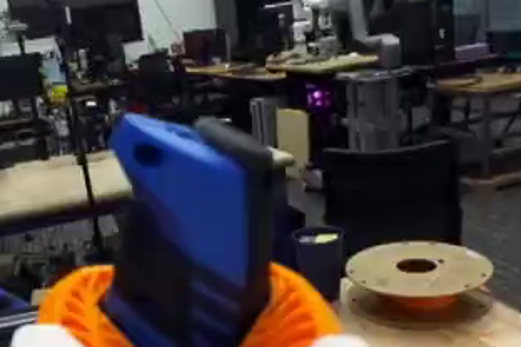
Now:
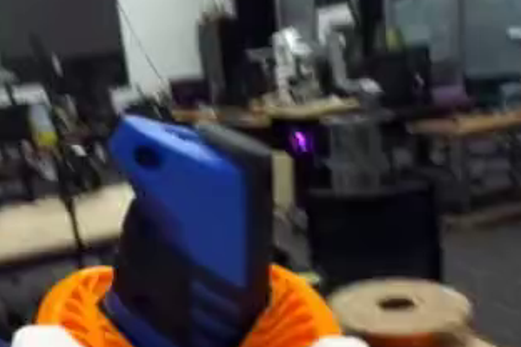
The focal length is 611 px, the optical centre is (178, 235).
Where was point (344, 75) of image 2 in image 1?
[364, 30]
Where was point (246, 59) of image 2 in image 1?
[261, 10]
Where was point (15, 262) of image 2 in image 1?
[28, 218]
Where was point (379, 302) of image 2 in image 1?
[398, 264]
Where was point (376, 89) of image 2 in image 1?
[397, 44]
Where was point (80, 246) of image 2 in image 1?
[93, 204]
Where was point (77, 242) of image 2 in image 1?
[90, 201]
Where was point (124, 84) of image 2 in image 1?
[137, 35]
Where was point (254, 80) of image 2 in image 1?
[270, 33]
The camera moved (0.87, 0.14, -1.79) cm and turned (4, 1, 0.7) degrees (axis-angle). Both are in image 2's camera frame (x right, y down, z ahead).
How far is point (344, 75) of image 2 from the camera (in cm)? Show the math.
In image 1: (364, 30)
Lens distortion: small
Without the rotation = (364, 30) rotated by (-4, -1, -0.7) degrees = (347, 75)
Disparity in x = 347 - 344 = 3 px, too small to triangulate
Depth by eye ≈ 437.8 cm
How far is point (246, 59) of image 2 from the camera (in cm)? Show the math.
In image 1: (261, 10)
Lens distortion: small
Without the rotation = (261, 10) rotated by (-4, -1, -0.7) degrees = (246, 57)
Disparity in y = 57 - 59 = -2 px, too small to triangulate
Depth by eye ≈ 567.1 cm
